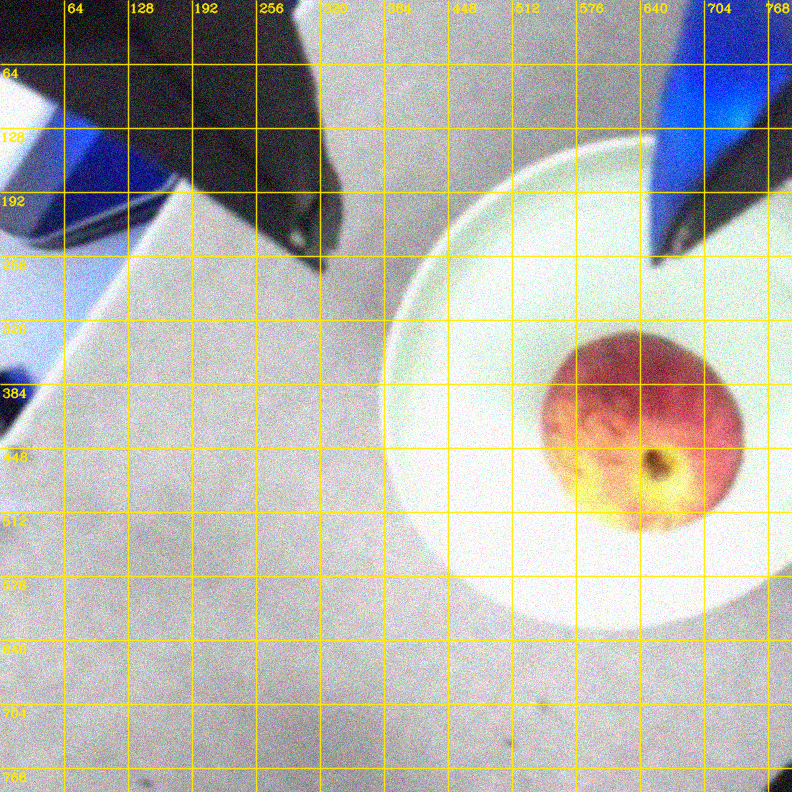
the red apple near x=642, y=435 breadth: 68mm
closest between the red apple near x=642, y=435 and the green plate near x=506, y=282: the red apple
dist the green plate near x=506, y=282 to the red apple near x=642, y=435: 101mm
